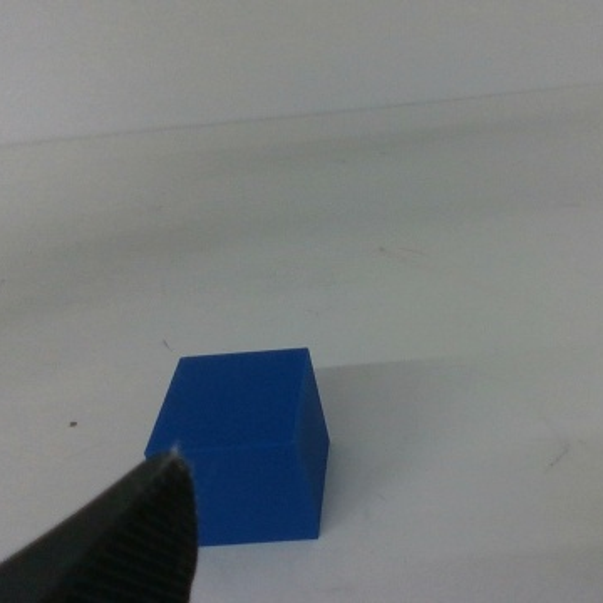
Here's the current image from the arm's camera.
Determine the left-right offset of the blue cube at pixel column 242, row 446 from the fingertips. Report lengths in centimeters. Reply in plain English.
Laterally, the blue cube at pixel column 242, row 446 lies away from the gripper tips by 5.3 cm left.
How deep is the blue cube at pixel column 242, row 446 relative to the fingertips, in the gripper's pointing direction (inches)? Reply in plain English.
Ignoring sideways offset, the blue cube at pixel column 242, row 446 is ahead of the fingertips along the gripper's axis by 4.6 in.
